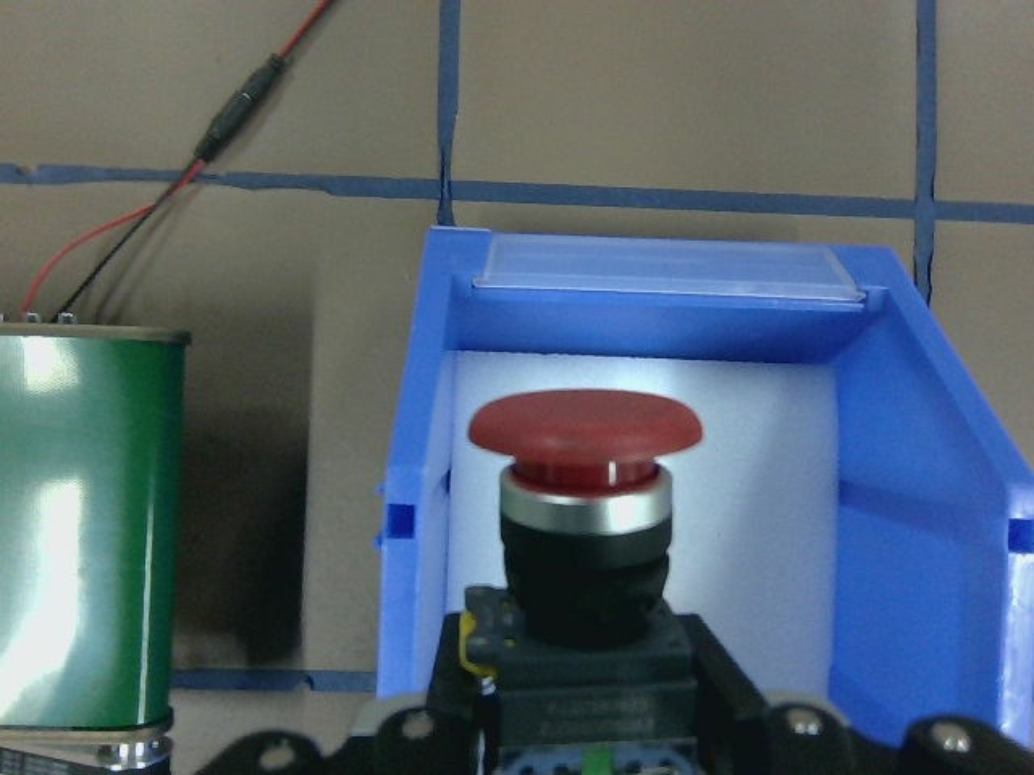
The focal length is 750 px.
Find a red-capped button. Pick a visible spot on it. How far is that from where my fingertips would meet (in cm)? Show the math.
Where the fingertips would meet: pixel (575, 657), depth ≈ 16.0 cm
Red-capped button: pixel (572, 439), depth ≈ 13.4 cm
Ahead = object depth − fingertip depth = 13.4 − 16.0 = -2.6 cm
Right of the fingertips ≈ -0.2 cm
Down from the fingertips ≈ -4.8 cm
Total distance = √(ahead² + right² + down²) = √((-2.6)² + (-0.2)² + (-4.8)²) = 5.5 cm
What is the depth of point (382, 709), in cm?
11.8
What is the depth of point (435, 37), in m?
0.366
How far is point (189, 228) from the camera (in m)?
0.362
